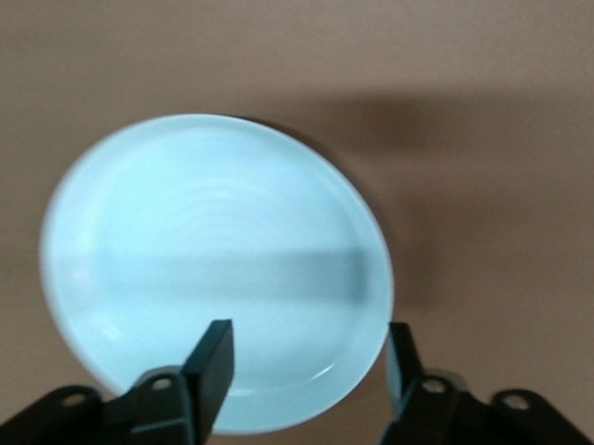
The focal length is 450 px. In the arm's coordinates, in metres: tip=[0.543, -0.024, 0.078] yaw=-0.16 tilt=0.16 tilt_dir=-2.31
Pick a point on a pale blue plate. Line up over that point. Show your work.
Pale blue plate: pixel (189, 221)
Going straight down, the gripper lands at: (333, 258)
Error right in the image ≈ -0.078 m
Error up in the image ≈ 0.020 m
Image right, in the arm's axes = (cos(yaw), sin(yaw)) = (cos(-0.16), sin(-0.16)) = (0.987, -0.159)
Image up, in the arm's axes = (-sin(yaw), cos(yaw)) = (0.159, 0.987)
Move = error right × image right + error up × image up = -0.078 × (0.987, -0.159) + 0.020 × (0.159, 0.987) = (-0.074, 0.032) m
Target = tip + move = (0.543, -0.024) + (-0.074, 0.032) = (0.469, 0.008) m
Distance to move = √((-0.074)² + 0.032²) = 0.081 m
Lined up before moving (within 0.02 m)? 0.081 ≥ 0.02, so no
